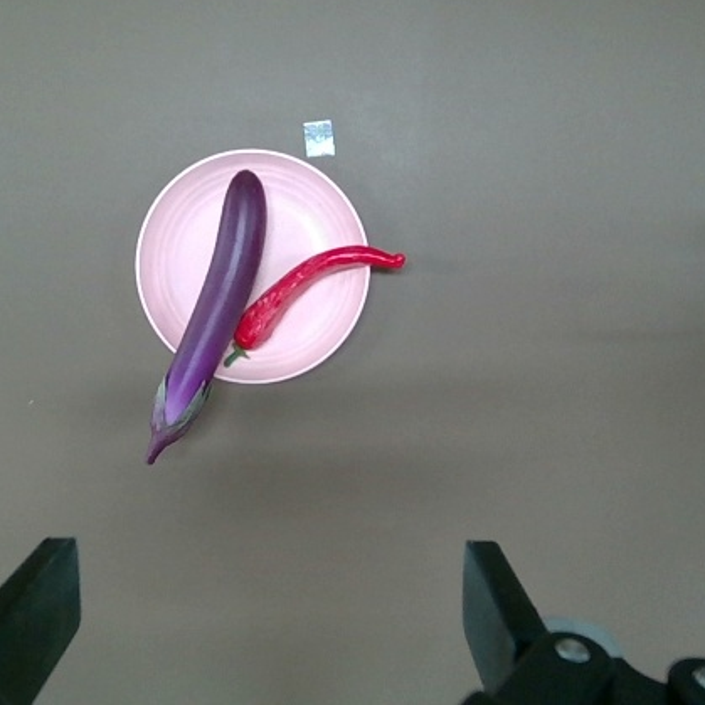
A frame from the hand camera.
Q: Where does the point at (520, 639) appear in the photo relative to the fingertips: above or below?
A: In the photo, the point at (520, 639) is below the fingertips.
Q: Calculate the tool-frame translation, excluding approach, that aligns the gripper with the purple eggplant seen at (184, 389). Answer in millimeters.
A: Move the gripper 93 mm left and 32 mm down.
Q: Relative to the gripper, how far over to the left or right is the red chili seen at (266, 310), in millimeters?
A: About 30 mm left.
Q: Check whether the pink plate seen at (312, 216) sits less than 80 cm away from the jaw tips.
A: yes
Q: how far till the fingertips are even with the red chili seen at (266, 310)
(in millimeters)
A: Roughly 383 mm ahead of the tips.
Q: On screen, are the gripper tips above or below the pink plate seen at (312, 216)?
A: The gripper tips appear below the pink plate seen at (312, 216) in the shot.
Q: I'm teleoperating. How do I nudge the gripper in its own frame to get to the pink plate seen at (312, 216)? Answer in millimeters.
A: The TCP reaches the pink plate seen at (312, 216) after a tool-frame translation of 7 mm right, 106 mm up and 405 mm forward.
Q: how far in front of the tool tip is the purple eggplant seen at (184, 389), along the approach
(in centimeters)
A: 34.9 cm.
